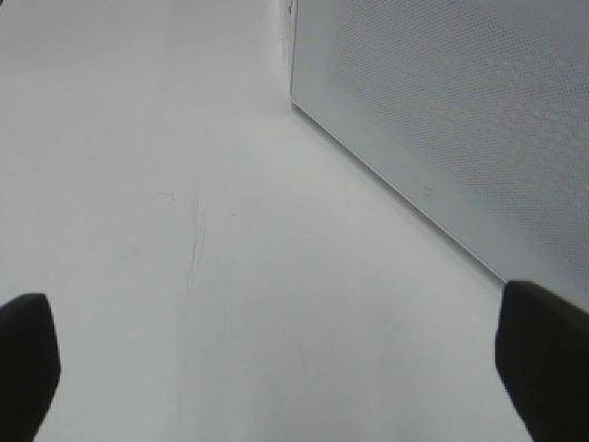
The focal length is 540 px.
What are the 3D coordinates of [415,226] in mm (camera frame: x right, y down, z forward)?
(101, 4, 458)

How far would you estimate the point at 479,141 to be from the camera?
1.217ft

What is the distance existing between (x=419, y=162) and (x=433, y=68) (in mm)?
83

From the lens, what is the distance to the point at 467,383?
37.9cm

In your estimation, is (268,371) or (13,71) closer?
(268,371)

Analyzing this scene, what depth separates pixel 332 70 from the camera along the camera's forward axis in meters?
0.463

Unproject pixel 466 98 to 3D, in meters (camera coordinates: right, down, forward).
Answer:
(0.114, -0.082, 0.363)

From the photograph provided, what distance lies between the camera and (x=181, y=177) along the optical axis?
482 mm

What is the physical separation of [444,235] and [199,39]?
354 mm

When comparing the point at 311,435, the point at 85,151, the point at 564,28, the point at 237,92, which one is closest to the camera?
the point at 564,28

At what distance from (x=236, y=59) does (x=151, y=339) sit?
333mm

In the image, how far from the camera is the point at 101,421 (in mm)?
352

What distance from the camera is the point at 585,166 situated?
1.043ft

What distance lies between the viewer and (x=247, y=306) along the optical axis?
406 mm

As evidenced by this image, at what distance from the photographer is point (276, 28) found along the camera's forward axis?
62.9 cm

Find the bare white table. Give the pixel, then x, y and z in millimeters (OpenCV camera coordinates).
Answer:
(154, 173), at (-125, -43, 484)

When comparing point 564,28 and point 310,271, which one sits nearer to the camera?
point 564,28

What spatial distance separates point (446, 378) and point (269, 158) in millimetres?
239
